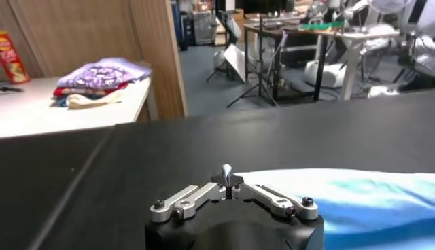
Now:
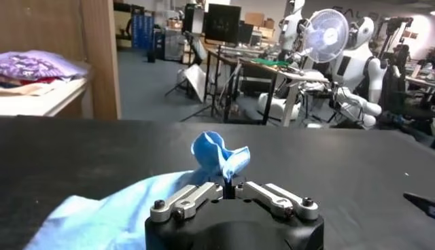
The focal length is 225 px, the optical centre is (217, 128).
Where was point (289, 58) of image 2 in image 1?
[339, 17]
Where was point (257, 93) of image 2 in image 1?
[301, 63]
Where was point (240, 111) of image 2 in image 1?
[287, 85]
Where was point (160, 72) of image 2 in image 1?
[194, 58]
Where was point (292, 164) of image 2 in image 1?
[426, 139]
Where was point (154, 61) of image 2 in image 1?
[187, 48]
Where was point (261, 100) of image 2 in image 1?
[308, 69]
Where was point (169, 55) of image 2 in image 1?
[200, 39]
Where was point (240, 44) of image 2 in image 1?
[276, 13]
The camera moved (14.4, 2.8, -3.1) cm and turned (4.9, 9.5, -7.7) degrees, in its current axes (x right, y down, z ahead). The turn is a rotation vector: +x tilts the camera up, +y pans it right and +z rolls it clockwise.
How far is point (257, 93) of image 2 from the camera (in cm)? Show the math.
Same point in image 1: (301, 63)
Lens distortion: small
With the camera's turn undone = (301, 63) rotated by (-4.9, -9.5, 7.7) degrees = (266, 95)
Shift in x = 266 − 257 = 9 px, too small to triangulate
Estimated depth ≈ 403.5 cm
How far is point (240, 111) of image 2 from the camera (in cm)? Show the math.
Same point in image 1: (287, 85)
Lens distortion: small
With the camera's turn undone = (287, 85) rotated by (-4.9, -9.5, 7.7) degrees = (251, 113)
Shift in x = 251 − 240 = 11 px
Pixels from centre = 251 − 217 = 34 px
Depth = (focal length × move right − pixels from centre × move ahead) / shift = (225 × 14.4 − 34 × (-3.1)) / 11 = (3240 − (-105.4)) / 11 = 3345.4 / 11 = 304.1 cm
